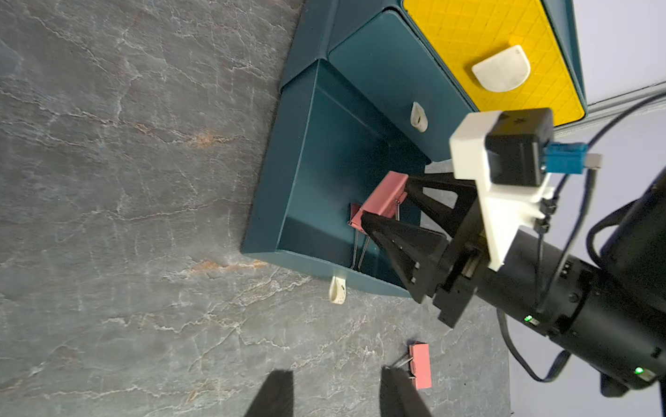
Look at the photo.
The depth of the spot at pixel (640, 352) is 178 millimetres.
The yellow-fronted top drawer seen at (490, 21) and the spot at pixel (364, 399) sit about 357 millimetres from each other.
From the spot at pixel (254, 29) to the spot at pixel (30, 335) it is 292 millimetres.
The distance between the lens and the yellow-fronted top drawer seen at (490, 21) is 217 millimetres.
